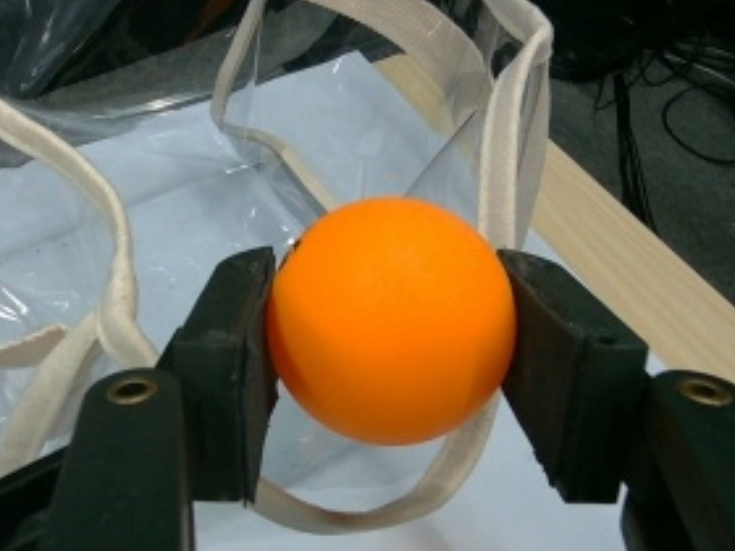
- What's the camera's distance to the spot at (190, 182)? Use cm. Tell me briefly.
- Its depth is about 37.4 cm.
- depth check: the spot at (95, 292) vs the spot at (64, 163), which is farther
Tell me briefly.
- I think the spot at (95, 292).
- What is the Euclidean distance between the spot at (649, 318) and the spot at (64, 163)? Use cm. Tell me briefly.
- Just about 36.7 cm.
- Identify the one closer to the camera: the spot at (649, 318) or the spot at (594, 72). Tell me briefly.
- The spot at (649, 318) is closer to the camera.
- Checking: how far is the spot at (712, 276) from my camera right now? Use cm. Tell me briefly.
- Depth: 122.7 cm.
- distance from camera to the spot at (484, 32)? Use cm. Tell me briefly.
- Its depth is about 21.4 cm.
